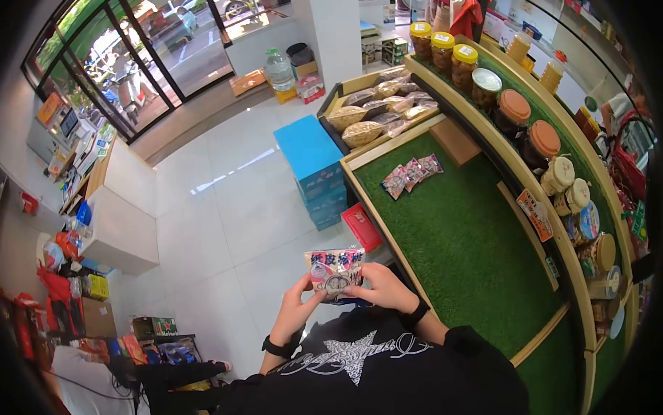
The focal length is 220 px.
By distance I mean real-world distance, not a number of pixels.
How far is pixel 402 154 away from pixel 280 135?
2.000 feet

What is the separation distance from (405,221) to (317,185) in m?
0.442

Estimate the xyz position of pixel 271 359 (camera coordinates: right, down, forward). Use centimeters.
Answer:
(-10.6, 27.8, 32.7)

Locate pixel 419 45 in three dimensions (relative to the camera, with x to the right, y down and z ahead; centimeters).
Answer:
(28.0, -49.7, 51.8)

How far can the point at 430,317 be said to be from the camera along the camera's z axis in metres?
0.344

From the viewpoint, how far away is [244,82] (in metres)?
2.507

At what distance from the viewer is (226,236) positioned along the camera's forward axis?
5.071 feet

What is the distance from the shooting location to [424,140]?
945mm

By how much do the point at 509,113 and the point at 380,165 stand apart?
2.019 feet

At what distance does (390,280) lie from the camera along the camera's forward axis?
361 millimetres

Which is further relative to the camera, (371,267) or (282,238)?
(282,238)

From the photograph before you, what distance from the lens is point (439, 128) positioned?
3.032ft

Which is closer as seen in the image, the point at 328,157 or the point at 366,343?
the point at 366,343

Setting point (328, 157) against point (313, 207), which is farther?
point (313, 207)

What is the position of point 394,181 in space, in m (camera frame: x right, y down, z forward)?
(0.255, -0.103, 0.879)

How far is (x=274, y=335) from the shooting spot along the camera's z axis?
0.342 meters

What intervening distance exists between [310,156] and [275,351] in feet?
2.714

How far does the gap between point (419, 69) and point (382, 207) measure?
1.806 ft

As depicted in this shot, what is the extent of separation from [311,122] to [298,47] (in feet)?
4.190

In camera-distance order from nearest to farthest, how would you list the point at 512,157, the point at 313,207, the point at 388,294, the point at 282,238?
1. the point at 388,294
2. the point at 512,157
3. the point at 313,207
4. the point at 282,238

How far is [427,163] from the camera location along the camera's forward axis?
2.850 feet

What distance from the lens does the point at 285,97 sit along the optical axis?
2.014 meters

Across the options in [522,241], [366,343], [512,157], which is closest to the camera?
[366,343]
